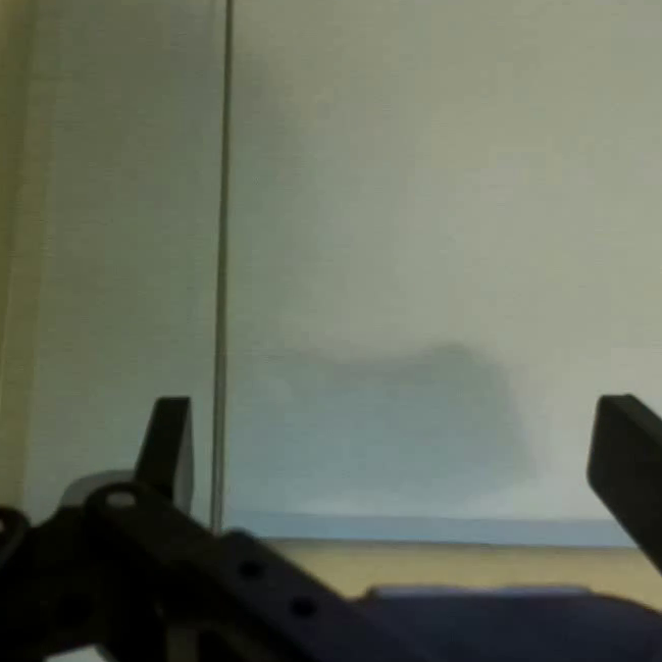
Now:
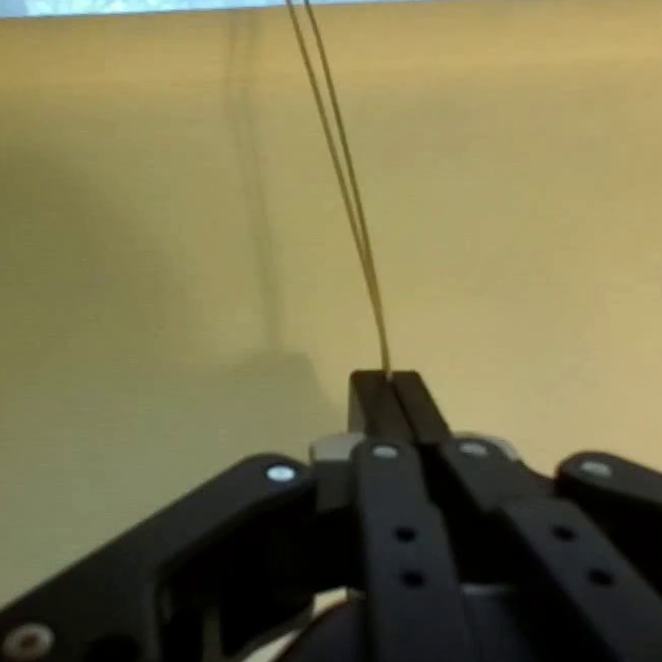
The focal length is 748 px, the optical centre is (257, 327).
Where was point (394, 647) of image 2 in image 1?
on the gripper
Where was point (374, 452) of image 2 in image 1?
on the gripper
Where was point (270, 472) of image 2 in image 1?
on the gripper
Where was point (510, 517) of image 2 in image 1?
on the gripper
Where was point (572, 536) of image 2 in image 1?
on the gripper
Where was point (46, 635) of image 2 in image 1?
on the gripper
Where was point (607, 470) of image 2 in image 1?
on the gripper
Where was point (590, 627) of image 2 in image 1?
on the gripper
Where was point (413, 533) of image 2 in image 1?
on the gripper
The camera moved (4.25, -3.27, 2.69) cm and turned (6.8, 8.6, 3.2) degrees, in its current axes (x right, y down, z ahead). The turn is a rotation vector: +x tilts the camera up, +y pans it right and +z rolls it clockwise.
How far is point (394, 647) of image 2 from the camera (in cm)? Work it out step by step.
Match in image 1: it moves with the camera, so can't triangulate
Depth by eye ≈ 7.5 cm
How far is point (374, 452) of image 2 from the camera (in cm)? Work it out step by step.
Match in image 1: it moves with the camera, so can't triangulate
Depth by eye ≈ 12.7 cm
